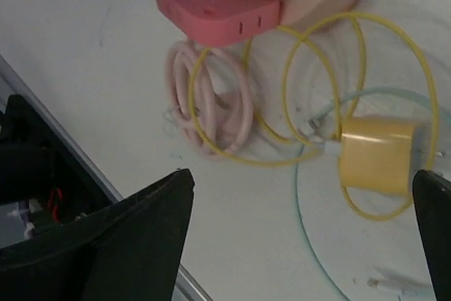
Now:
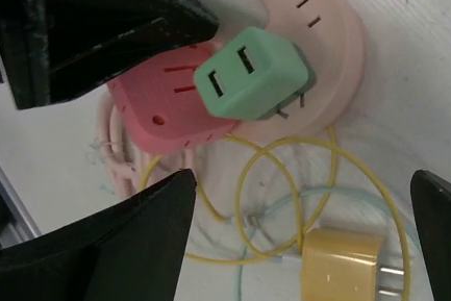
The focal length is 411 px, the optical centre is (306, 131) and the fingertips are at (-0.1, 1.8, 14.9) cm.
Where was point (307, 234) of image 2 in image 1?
[347, 118]
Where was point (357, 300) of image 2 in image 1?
[394, 179]
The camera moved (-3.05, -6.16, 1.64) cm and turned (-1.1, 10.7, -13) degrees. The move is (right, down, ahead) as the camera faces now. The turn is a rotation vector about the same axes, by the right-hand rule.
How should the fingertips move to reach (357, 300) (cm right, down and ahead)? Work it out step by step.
Match in image 1: (394, 179)
Lens distortion: small
With the camera's turn undone = (394, 179) rotated by (1.1, -10.7, 13) degrees = (305, 180)
Shift in y = 180 - 300 = -120 px
Pixels from centre = 180 - 131 = 49 px
Depth = (focal length × move down - pixels from centre × move ahead) / shift = (411 × (-6.16) - 49 × 1.64) / (-120) = (-2531.76 - 80.36) / (-120) = -2612.12 / (-120) = 21.8 cm
Right of the camera = (x - centre x) × depth / focal length = (357 - 306) × 21.8 / 411 = 2.7 cm
Down from the camera = (y - centre y) × depth / focal length = (300 - 131) × 21.8 / 411 = 9.0 cm
Offset = (right, down, depth) - fingertips = (2.7, 9.0, 21.8) - (-0.1, 1.8, 14.9) = (2.8, 7.2, 6.9) cm
Between the fingers? no
